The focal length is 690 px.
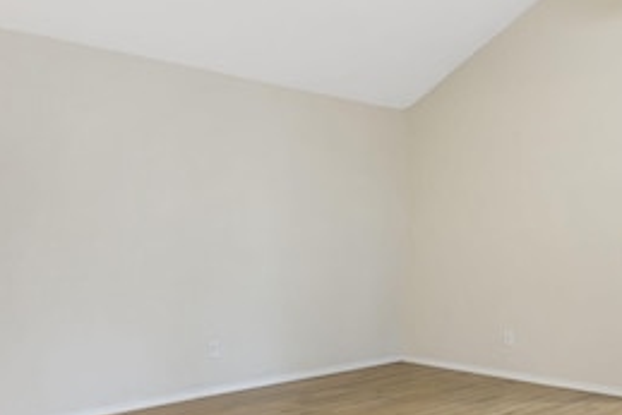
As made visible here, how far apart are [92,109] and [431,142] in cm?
304

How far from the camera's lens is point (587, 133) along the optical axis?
5.30 m

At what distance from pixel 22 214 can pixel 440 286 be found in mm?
3513

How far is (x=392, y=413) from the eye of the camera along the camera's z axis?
479 centimetres

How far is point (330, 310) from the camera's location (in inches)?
252

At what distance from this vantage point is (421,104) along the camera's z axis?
22.5 feet

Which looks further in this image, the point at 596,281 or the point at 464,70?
the point at 464,70

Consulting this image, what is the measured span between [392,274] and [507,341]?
145 centimetres

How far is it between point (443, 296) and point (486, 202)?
3.38 ft

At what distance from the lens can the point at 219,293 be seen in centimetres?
571

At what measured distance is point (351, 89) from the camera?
6.44 m

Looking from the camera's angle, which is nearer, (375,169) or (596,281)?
(596,281)

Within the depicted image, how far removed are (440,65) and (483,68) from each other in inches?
16.4

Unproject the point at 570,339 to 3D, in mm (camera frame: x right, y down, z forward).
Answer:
(2126, 1087, 5342)

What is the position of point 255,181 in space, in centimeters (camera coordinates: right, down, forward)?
(-40, -21, 596)

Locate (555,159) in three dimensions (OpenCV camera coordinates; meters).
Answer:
(2.05, -0.40, 5.53)

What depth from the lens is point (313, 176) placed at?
6.33 meters

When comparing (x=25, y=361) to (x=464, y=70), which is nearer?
(x=25, y=361)

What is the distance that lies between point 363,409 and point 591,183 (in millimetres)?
2502

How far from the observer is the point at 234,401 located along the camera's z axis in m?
5.37

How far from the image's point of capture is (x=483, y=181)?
6143mm
